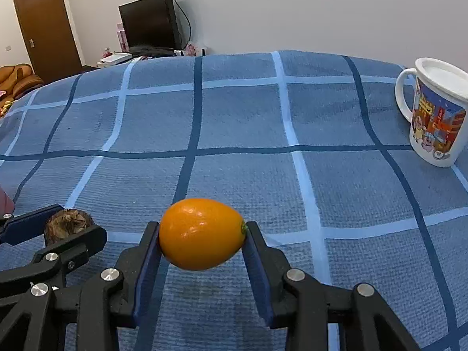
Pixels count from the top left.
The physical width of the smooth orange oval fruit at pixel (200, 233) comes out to 39 mm.
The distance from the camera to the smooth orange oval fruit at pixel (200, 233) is 99 mm.
